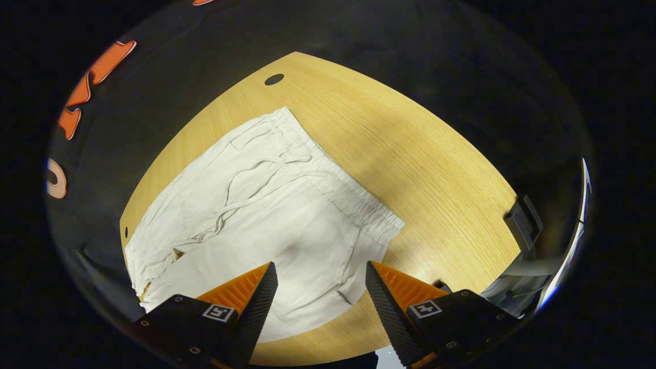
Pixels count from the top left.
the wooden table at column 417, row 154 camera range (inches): 9
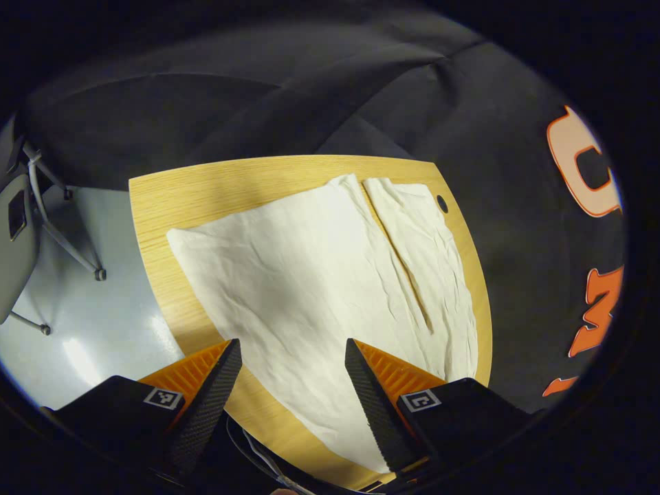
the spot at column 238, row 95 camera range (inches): 15
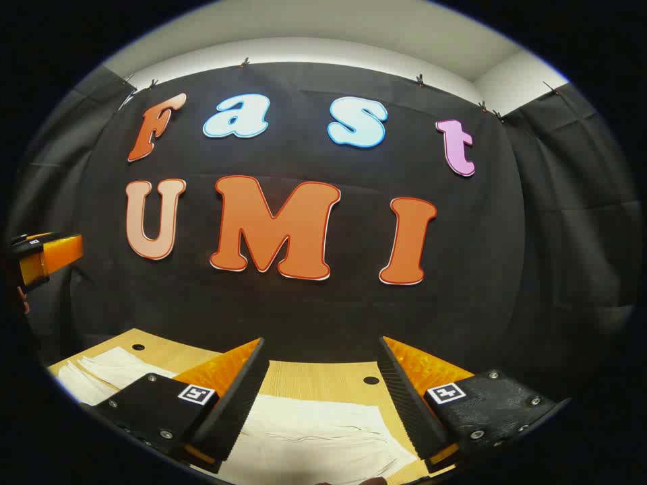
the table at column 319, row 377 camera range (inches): 22
